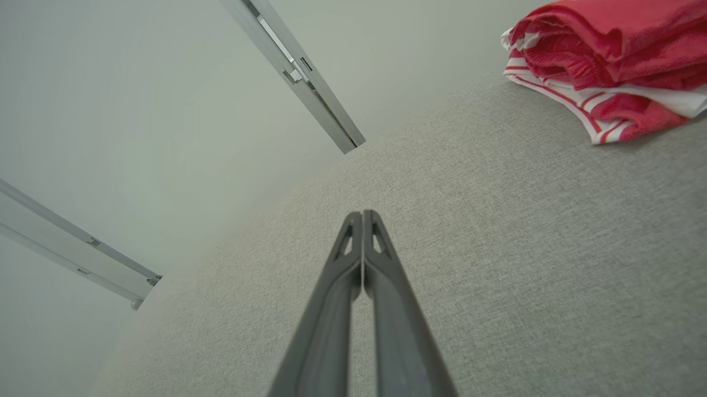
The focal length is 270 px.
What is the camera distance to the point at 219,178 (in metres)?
0.837

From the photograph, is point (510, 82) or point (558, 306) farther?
point (510, 82)

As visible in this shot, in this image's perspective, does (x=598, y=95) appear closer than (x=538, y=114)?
Yes

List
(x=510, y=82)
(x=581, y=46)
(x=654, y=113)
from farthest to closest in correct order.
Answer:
(x=510, y=82) → (x=581, y=46) → (x=654, y=113)

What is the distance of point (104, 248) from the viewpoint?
3.377 feet

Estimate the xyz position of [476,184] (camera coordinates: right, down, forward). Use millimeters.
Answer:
(104, -10, 227)

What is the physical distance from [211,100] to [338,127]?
327 millimetres

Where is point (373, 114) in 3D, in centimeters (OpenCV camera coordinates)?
(5.3, -21.3, 70.9)

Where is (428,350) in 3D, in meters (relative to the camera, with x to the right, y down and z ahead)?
(0.016, 0.033, 0.057)

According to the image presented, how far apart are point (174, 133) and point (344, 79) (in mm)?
490

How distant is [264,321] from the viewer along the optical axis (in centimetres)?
26.8

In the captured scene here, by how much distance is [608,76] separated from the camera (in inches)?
7.23

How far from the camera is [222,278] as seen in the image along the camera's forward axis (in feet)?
1.266

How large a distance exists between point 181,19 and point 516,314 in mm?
772

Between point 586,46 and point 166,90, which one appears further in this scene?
point 166,90

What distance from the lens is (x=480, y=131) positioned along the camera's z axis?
0.893 feet

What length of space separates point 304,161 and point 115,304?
0.942 meters

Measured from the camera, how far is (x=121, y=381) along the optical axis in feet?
1.241

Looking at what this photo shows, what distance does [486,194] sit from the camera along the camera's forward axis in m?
0.215

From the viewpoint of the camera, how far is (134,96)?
2.225 ft

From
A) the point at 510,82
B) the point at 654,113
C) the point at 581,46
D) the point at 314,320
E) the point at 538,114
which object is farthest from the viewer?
the point at 510,82

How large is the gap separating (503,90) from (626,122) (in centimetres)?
14.6

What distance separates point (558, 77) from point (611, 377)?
0.748ft
